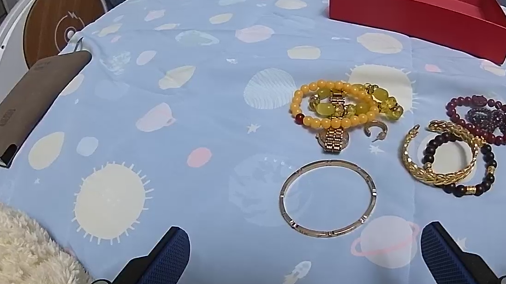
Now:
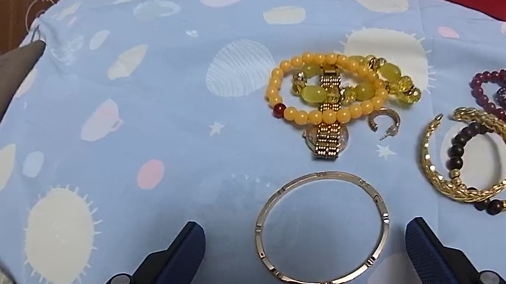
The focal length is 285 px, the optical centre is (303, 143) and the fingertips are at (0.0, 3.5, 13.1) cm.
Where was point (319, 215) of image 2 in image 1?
[326, 188]
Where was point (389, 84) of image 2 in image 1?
[381, 104]
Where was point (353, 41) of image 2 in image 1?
[355, 73]
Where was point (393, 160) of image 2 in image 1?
[381, 155]
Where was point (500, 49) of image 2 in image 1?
[476, 80]
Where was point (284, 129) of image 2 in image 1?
[303, 131]
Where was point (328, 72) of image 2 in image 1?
[336, 94]
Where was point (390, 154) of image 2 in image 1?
[379, 151]
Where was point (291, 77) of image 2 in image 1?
[308, 97]
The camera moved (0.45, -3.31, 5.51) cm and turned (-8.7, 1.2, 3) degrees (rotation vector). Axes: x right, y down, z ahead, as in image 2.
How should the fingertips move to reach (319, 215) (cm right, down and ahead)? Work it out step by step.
Match in image 1: (326, 188)
Lens distortion: small
Corrected for the turn = (326, 188) rotated by (8.7, -1.2, -3) degrees = (321, 143)
Parallax in y = 143 - 215 = -72 px
Pixels from centre = 143 - 143 = 0 px
Depth = (focal length × move down - pixels from centre × move ahead) / parallax = (285 × (-3.31) - 0 × 5.51) / (-72) = (-943.35 - 0) / (-72) = -943.35 / (-72) = 13.1 cm
Right of the camera = (x - centre x) × depth / focal length = (319 - 303) × 13.1 / 285 = 0.7 cm
Down from the camera = (y - centre y) × depth / focal length = (215 - 143) × 13.1 / 285 = 3.3 cm
Offset = (right, down, depth) - fingertips = (0.7, 3.3, 13.1) - (0.0, 3.5, 13.1) = (0.7, -0.2, 0.0) cm
Would the fingertips close on that exact spot? yes
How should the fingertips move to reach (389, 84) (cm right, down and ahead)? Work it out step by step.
Match in image 1: (381, 104)
Lens distortion: small
Corrected for the turn = (381, 104) rotated by (8.7, -1.2, -3) degrees = (374, 55)
Parallax in y = 55 - 84 = -29 px
Pixels from centre = 55 - 143 = -88 px
Depth = (focal length × move down - pixels from centre × move ahead) / parallax = (285 × (-3.31) - (-88) × 5.51) / (-29) = (-943.35 - (-484.88)) / (-29) = -458.47 / (-29) = 15.8 cm
Right of the camera ≈ 5.1 cm
Down from the camera ≈ -3.4 cm
Offset = (right, down, depth) - fingertips = (5.1, -3.4, 15.8) - (0.0, 3.5, 13.1) = (5.1, -6.9, 2.7) cm
Would the fingertips close on that exact spot? no
